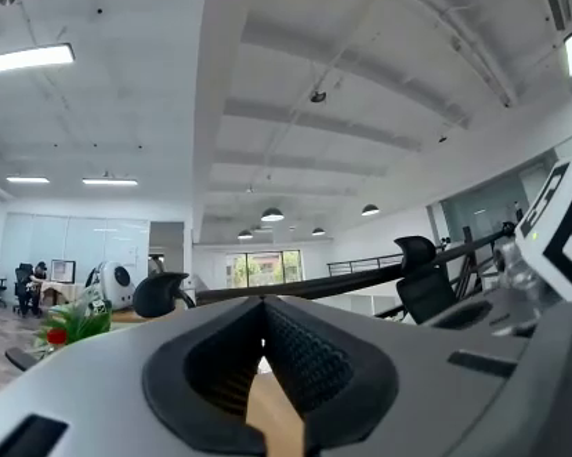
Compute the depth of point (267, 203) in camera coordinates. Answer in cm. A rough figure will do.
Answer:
704
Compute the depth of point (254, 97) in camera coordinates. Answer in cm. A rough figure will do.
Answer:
308
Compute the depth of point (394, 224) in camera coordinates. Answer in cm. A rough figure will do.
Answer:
643
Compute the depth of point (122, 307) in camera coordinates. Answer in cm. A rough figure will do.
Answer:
141
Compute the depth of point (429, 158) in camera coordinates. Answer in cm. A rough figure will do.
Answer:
545
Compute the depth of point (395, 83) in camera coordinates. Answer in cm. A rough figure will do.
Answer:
289
